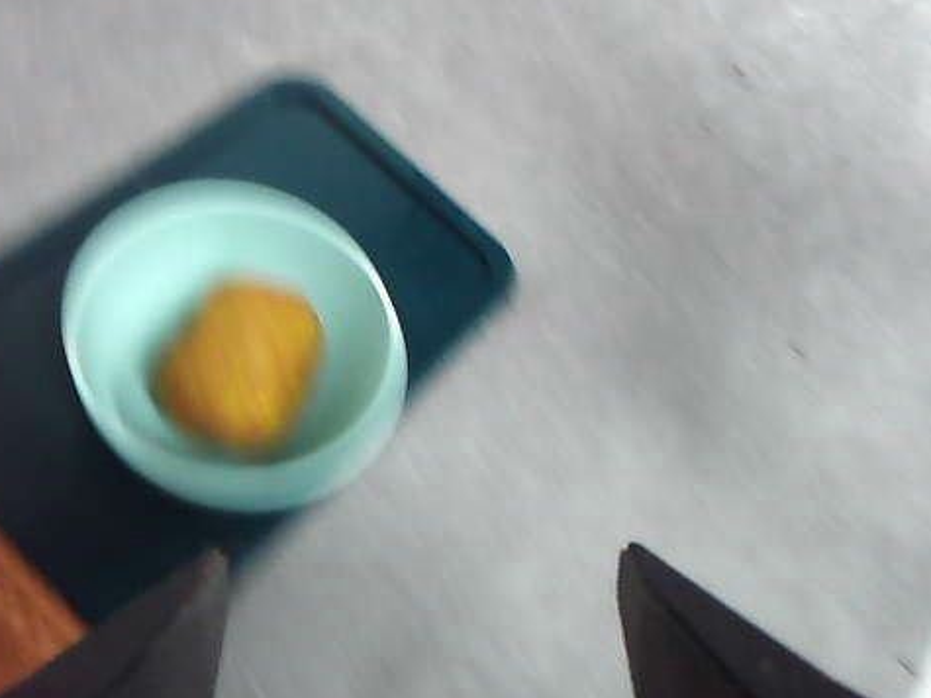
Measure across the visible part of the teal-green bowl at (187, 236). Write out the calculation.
Actual size ≈ 12.1 cm
Opposite edges: (81, 396), (387, 293)
Size in pixels = √((387 - 81)² + (396 - 293)²) = 323 px
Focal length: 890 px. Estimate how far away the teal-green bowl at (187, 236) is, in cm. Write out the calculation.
Depth = focal length · actual size / size in pixels = 890 · 12.1 / 323 = 33.3 cm
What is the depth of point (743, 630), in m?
0.096
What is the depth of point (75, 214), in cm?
39.6
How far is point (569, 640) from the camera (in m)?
0.377
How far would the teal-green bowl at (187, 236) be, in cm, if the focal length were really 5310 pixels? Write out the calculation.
Depth = focal length · actual size / size in pixels = 5310 · 12.1 / 323 = 198.9 cm
